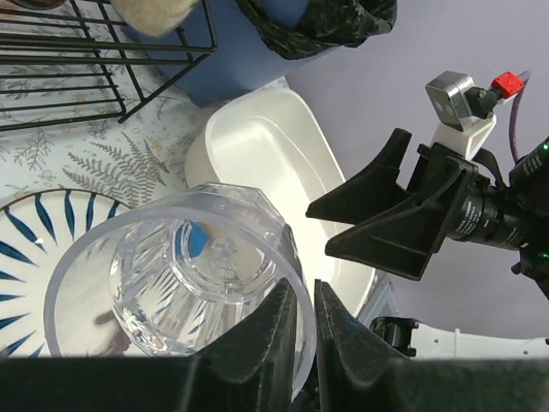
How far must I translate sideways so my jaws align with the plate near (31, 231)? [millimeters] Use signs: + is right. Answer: -248
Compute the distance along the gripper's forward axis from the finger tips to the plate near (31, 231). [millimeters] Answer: 150
